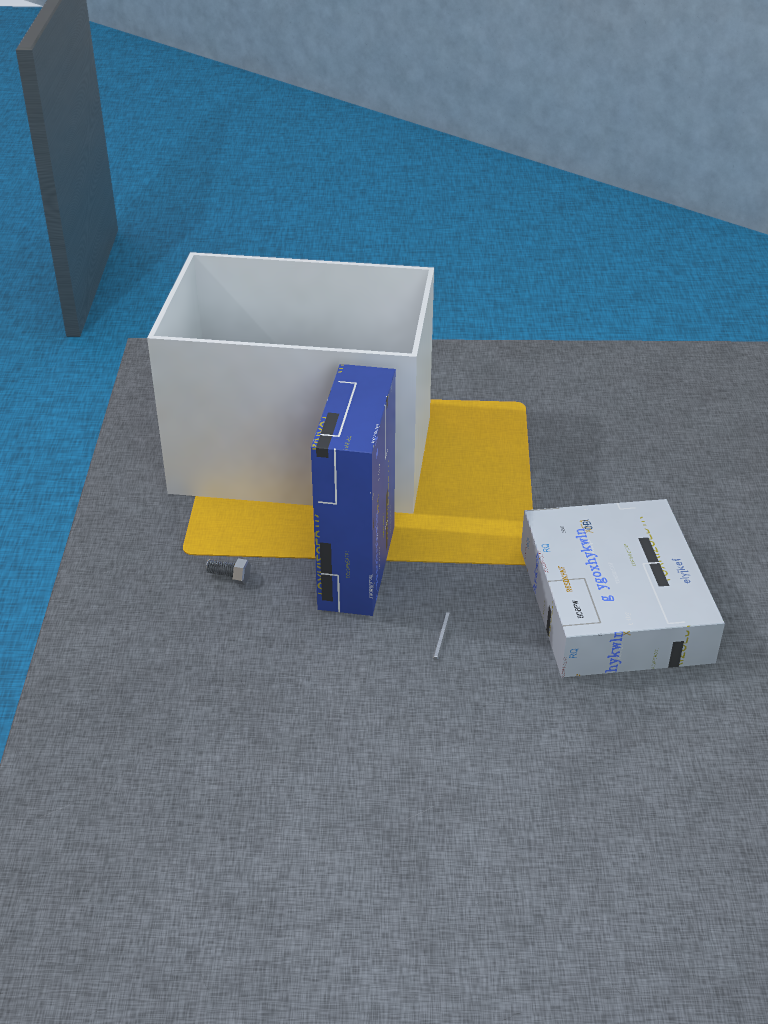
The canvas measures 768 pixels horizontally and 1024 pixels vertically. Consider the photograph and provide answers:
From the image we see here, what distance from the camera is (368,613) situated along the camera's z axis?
55.96 inches

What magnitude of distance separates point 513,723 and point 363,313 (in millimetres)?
575

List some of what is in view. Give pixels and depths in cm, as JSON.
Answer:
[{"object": "box", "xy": [354, 488], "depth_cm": 131.5}]

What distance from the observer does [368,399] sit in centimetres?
135.5

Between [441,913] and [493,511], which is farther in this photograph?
[493,511]

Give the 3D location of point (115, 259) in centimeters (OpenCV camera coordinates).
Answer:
(-79.8, -75.1, 389.2)

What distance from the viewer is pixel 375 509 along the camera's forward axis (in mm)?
1354

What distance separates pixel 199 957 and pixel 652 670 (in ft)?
1.80

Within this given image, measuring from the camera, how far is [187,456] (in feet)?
5.08

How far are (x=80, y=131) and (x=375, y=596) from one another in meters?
2.52

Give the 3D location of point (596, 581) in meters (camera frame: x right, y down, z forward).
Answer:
(0.224, 0.073, 1.380)

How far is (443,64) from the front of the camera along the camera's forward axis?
14.659 feet

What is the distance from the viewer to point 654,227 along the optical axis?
13.311 ft

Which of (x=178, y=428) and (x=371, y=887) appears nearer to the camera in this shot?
(x=371, y=887)

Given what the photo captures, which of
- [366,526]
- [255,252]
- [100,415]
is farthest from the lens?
[255,252]

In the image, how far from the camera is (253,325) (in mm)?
1652

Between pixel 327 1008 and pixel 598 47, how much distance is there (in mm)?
3592

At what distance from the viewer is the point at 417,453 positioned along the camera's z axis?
5.080 ft
